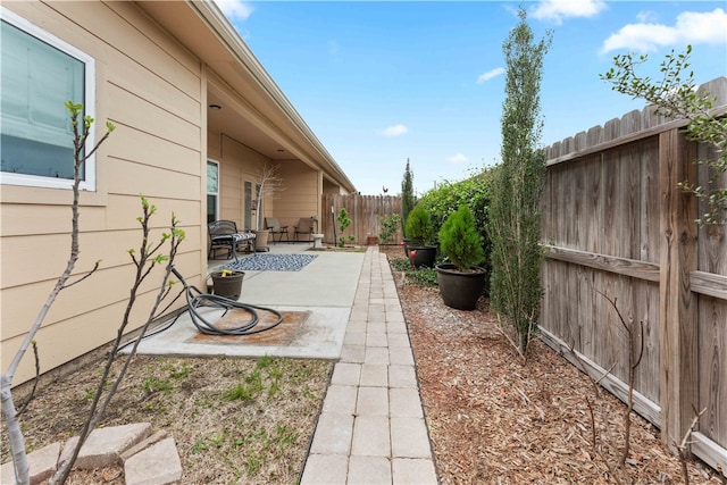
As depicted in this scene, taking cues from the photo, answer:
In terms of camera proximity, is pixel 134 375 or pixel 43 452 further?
pixel 134 375

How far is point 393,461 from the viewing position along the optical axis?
139cm

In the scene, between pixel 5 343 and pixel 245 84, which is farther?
pixel 245 84

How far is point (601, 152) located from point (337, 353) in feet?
7.25

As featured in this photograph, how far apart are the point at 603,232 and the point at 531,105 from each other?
3.42 feet

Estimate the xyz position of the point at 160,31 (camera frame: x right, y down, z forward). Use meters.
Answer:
(-1.83, -1.91, 2.94)

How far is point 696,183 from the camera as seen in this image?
57.1 inches

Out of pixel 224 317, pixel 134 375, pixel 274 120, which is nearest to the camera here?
pixel 134 375

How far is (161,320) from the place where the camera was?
121 inches

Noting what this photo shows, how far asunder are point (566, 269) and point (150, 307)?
347cm

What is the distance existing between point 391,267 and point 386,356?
13.7 ft

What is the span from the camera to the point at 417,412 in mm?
1741

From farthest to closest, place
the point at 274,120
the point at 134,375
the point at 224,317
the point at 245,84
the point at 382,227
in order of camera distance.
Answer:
the point at 382,227, the point at 274,120, the point at 245,84, the point at 224,317, the point at 134,375

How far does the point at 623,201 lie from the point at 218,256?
7494mm

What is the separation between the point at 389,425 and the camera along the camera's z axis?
163cm

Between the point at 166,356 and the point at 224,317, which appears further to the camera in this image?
the point at 224,317

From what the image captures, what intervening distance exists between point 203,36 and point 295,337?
117 inches

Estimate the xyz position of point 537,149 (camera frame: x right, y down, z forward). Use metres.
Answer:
(1.31, -0.70, 2.45)

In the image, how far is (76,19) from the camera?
84.4 inches

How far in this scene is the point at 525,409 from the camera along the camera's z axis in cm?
184

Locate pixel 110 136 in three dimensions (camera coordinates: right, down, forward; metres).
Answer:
(-1.91, -0.80, 2.46)

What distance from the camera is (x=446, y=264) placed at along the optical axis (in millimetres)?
4387

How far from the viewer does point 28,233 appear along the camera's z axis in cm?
188
